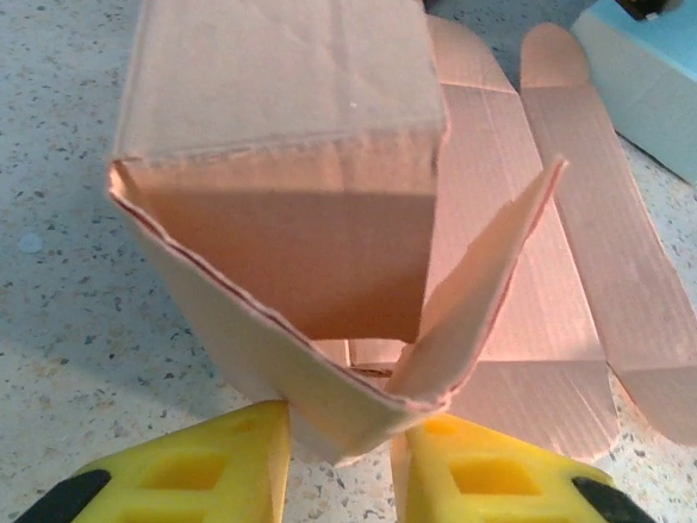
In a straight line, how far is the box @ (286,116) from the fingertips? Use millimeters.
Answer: 64 mm
